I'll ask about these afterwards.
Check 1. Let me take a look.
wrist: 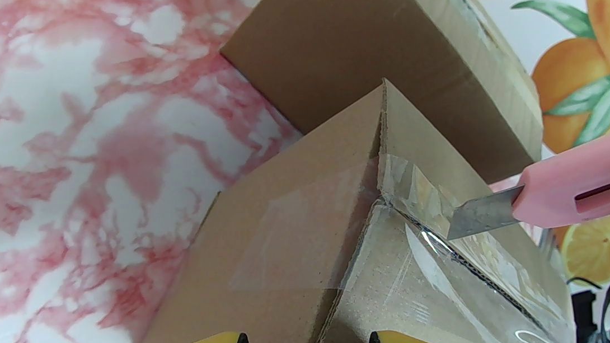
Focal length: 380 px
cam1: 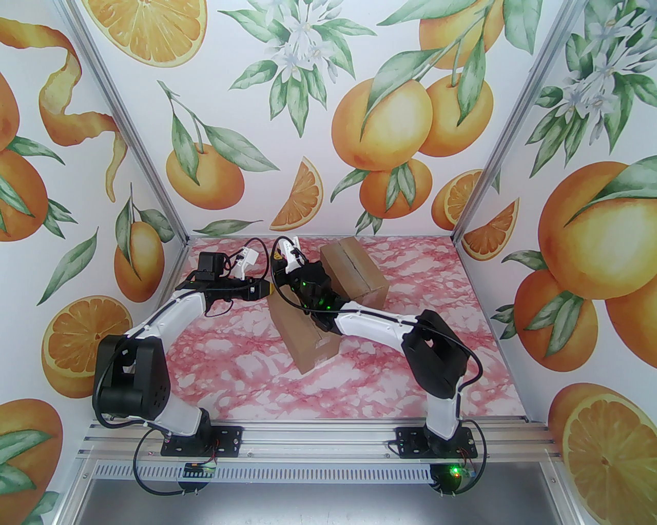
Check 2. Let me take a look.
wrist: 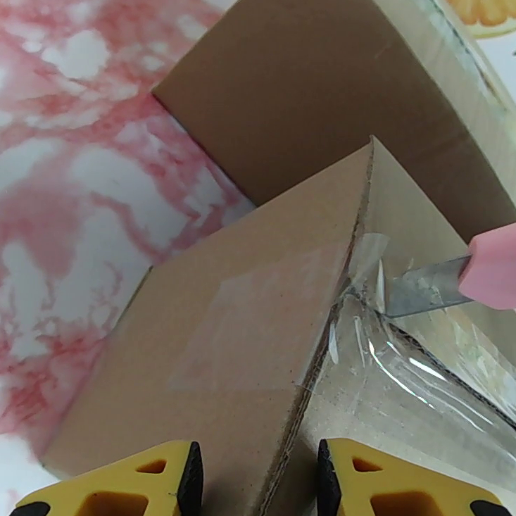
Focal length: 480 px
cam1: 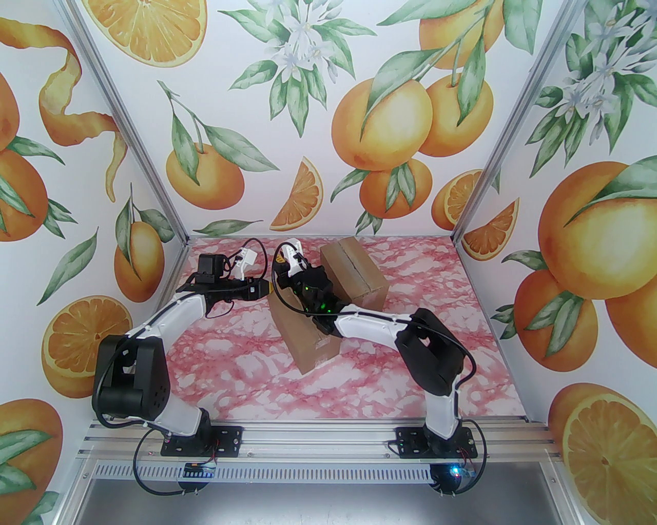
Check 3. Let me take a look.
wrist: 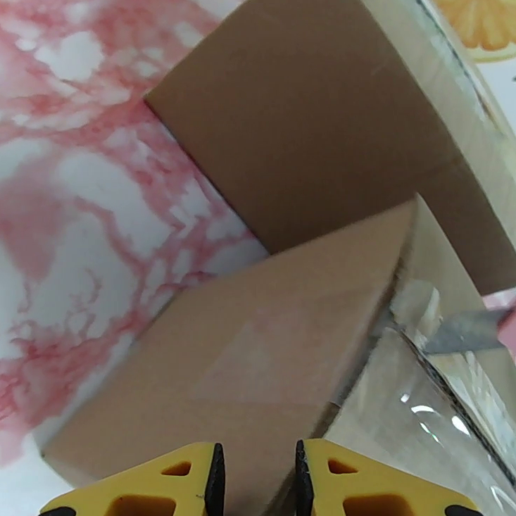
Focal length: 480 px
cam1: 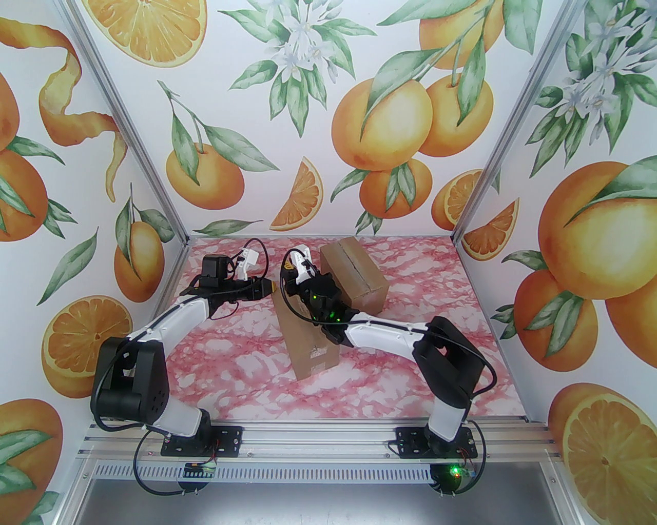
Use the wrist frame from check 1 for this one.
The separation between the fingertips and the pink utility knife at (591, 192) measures 8 centimetres.
